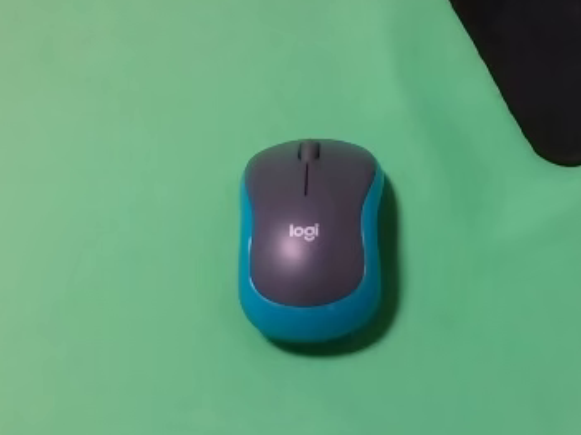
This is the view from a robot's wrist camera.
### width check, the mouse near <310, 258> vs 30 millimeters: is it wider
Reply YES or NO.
YES

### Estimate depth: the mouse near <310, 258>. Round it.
37 centimeters

